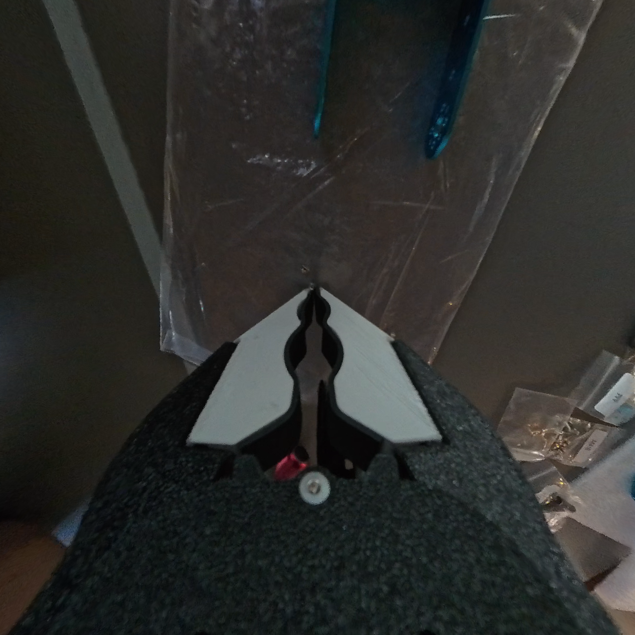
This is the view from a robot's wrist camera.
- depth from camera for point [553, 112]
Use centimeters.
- 12.6 centimeters.
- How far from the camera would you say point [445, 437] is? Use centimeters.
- 6.4 centimeters.
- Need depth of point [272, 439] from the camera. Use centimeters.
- 6.8 centimeters.
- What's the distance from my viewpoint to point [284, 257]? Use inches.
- 5.9 inches.
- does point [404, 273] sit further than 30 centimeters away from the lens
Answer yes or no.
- No.
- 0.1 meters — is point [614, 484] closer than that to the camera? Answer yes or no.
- No.
